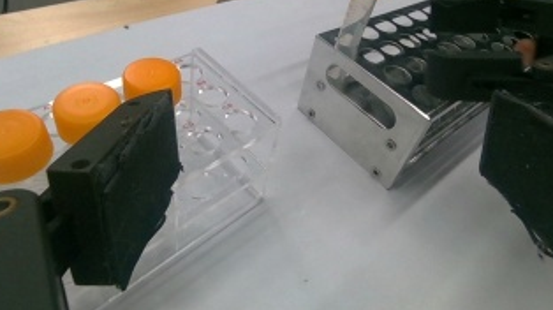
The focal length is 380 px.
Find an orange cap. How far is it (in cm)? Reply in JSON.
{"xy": [6, 143], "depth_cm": 10.9}
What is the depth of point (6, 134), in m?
0.110
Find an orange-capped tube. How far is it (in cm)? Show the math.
Pixel: (83, 103)
Edge pixels: (56, 126), (106, 85)
Size in pixels = sqrt((106 - 56)^2 + (126 - 85)^2) = 65 px
True size ≈ 2.1 cm
Depth = focal length * true size / size in pixels = 380 * 2.1 / 65 = 12.3 cm
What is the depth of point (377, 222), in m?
0.256
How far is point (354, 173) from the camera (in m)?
0.285
